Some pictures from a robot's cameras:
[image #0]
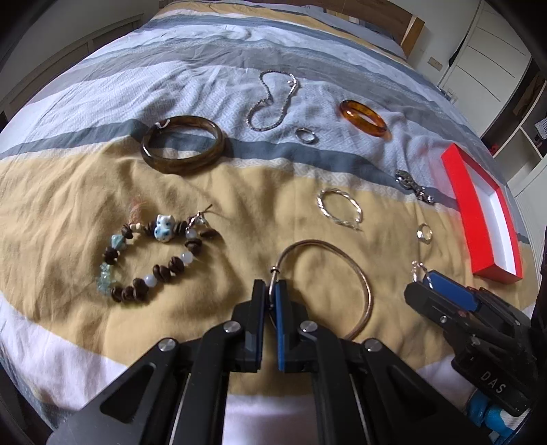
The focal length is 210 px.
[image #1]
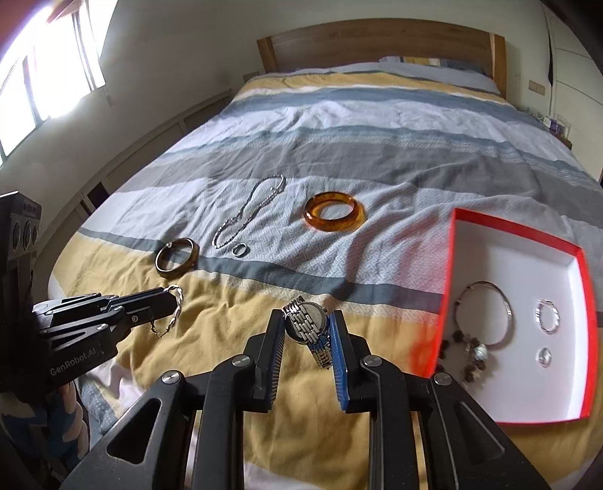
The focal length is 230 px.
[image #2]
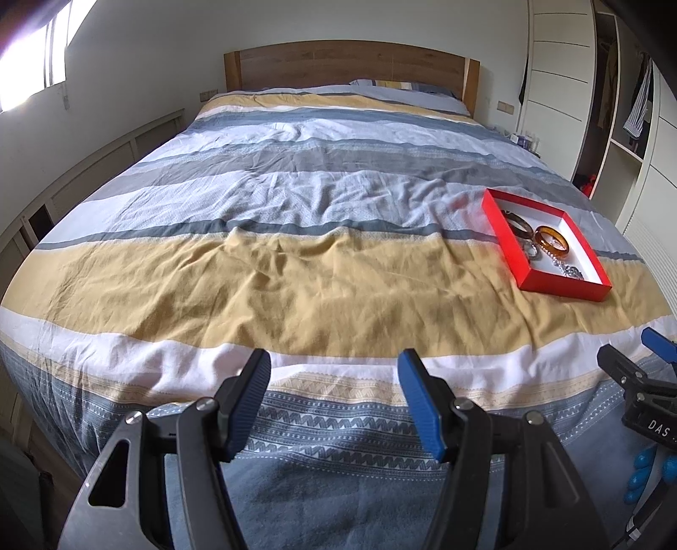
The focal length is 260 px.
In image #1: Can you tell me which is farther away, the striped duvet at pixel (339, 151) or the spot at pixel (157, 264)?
The striped duvet at pixel (339, 151).
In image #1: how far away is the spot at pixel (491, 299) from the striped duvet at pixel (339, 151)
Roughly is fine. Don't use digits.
Thirty-seven centimetres.
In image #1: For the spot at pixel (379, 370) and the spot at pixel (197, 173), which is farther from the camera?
The spot at pixel (197, 173).
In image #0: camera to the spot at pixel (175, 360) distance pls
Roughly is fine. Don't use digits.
Six centimetres.
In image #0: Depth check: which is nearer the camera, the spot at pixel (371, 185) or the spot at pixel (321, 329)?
The spot at pixel (321, 329).
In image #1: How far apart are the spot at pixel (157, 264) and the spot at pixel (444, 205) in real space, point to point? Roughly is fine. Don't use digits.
Forty-two centimetres.
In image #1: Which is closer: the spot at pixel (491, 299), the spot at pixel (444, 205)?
The spot at pixel (491, 299).
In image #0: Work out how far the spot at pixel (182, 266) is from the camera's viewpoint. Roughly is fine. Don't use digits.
Twelve centimetres.
